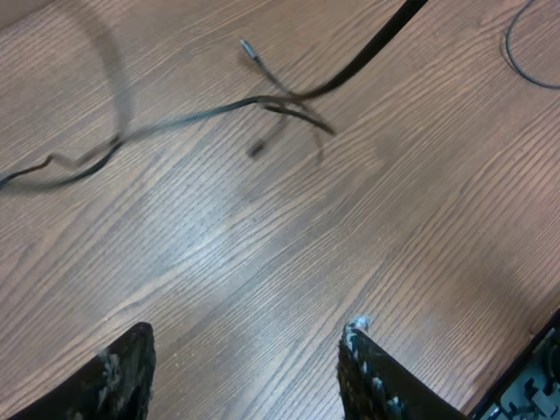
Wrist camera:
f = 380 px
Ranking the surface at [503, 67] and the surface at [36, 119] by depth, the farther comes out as the surface at [503, 67].
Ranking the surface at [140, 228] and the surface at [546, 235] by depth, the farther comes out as the surface at [546, 235].
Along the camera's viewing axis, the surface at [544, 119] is 59.2cm out.
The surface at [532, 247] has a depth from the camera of 54.2cm.
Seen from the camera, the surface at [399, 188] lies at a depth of 52.1cm.
